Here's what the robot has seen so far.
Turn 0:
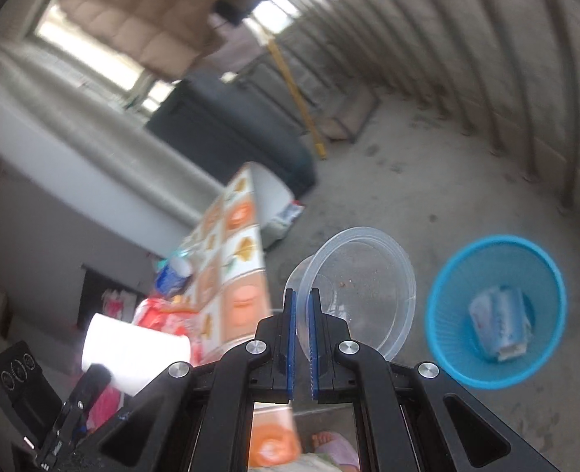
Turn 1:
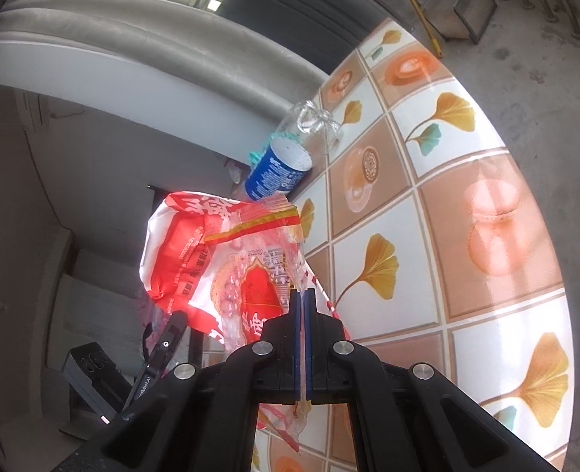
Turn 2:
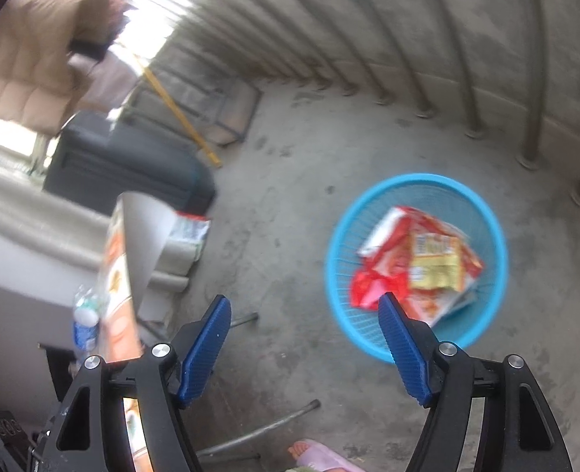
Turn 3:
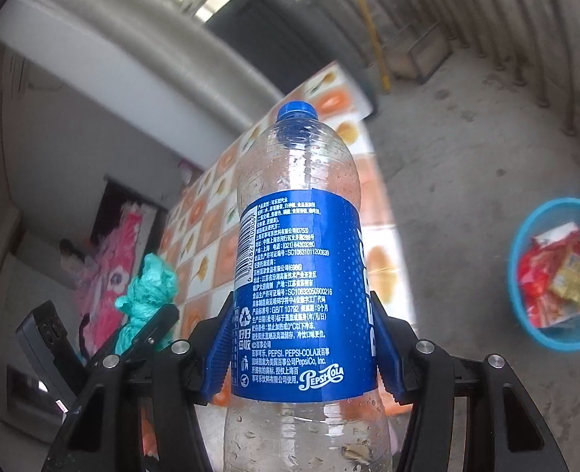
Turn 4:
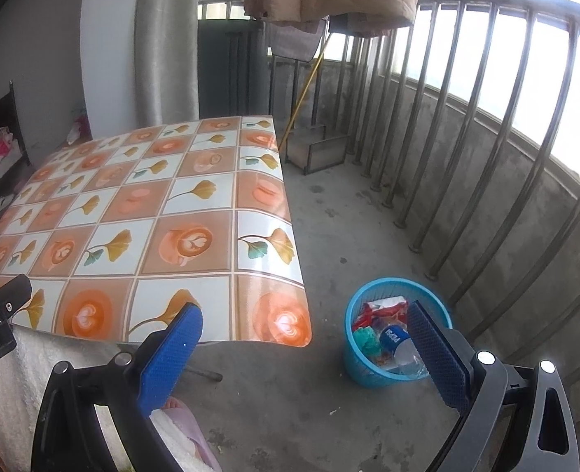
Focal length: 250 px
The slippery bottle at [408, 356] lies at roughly 40 centimetres from the camera.
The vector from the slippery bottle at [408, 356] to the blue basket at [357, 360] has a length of 10 centimetres.
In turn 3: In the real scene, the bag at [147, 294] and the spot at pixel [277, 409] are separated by 18 centimetres, point to point.
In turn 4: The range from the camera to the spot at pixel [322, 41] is 110 centimetres.
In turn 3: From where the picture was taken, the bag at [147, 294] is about 20 centimetres away.
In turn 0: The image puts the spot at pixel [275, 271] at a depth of 112 centimetres.
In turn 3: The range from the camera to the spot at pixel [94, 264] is 234 centimetres.
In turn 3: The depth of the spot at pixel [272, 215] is 10 centimetres.
